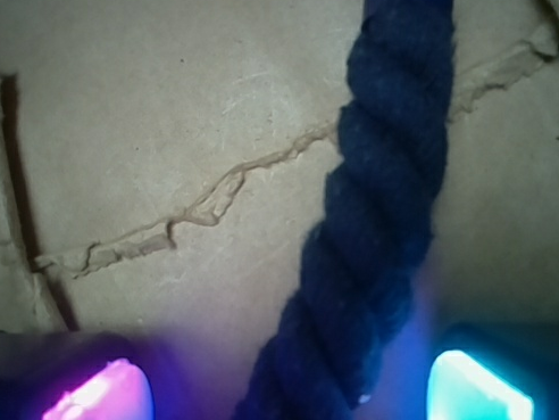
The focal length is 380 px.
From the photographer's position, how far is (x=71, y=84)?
7.4 cm

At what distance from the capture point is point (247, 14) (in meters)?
0.072

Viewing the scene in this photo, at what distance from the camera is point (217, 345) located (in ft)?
0.219

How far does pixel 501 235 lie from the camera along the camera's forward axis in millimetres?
64

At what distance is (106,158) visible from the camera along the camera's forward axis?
0.234ft

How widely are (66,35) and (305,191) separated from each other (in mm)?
59

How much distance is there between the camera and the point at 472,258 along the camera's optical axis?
65 millimetres

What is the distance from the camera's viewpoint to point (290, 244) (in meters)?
0.067

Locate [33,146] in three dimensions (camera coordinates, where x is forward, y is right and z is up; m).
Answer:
(0.073, -0.050, 0.013)

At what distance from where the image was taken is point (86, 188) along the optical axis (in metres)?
0.071

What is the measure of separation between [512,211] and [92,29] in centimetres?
8.8

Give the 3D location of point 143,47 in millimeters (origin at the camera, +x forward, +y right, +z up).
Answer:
(73, -27, 32)

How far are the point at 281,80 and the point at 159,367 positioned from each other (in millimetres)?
58

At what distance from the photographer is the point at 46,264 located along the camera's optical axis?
70 millimetres

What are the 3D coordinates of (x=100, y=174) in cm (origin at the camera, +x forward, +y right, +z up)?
(7.1, -3.5, 0.7)

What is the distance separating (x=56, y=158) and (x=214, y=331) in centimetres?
4.6

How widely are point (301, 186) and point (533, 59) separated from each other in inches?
1.86
